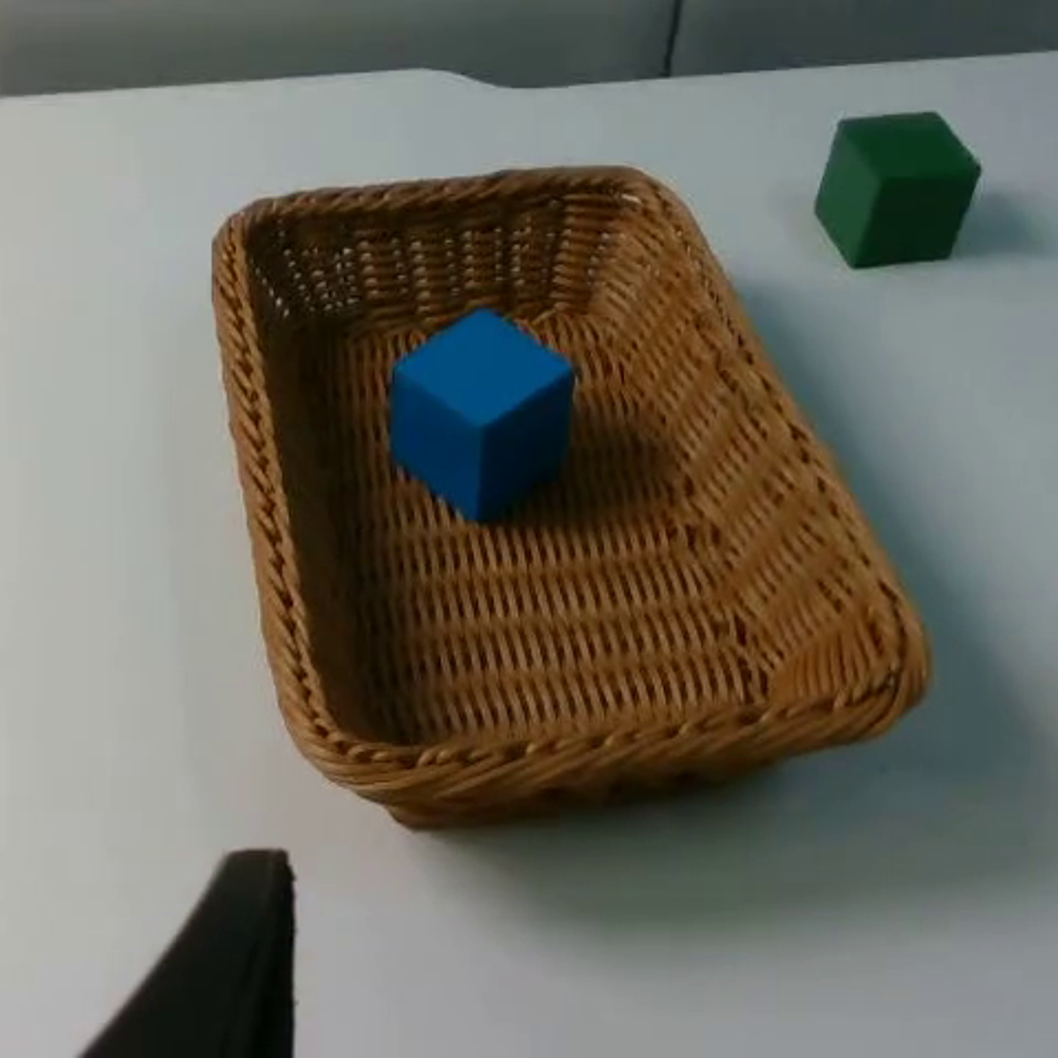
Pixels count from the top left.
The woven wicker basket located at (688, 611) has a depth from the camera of 19.5 inches.
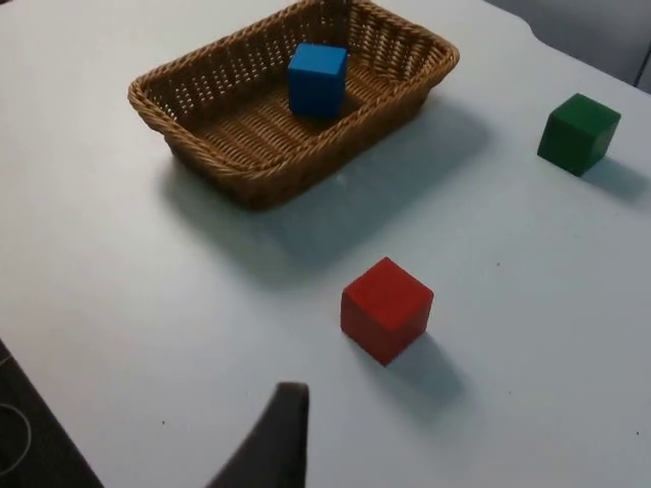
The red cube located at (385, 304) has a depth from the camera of 17.6 inches.
